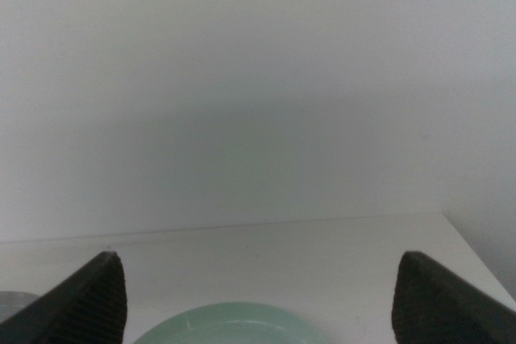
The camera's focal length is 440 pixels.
(1) the green bowl at pixel (x=216, y=323) relative to the jaws, all three axes please
Solution: 2.5 cm left, 22.4 cm down, 26.0 cm forward
